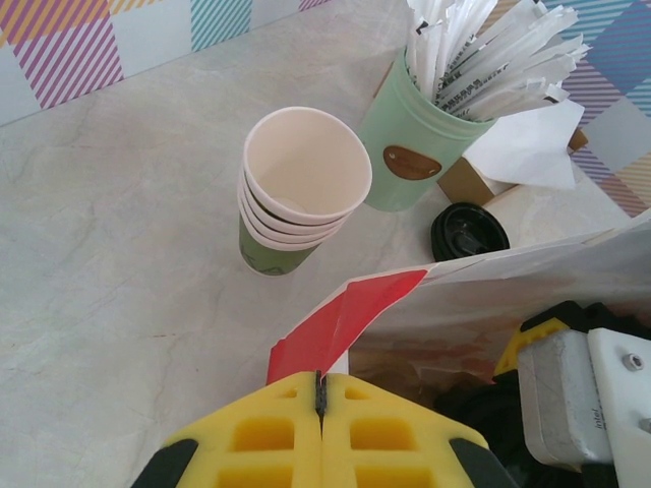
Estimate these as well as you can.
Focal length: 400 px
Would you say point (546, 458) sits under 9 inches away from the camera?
Yes.

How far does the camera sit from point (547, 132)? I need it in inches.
Close to 20.9 inches.

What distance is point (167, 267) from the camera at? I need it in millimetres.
The camera is 368 millimetres from point (167, 267).

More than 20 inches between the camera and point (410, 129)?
No.

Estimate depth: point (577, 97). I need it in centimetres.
That's 61.2 centimetres.

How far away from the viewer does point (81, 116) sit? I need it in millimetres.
I'd estimate 404 millimetres.

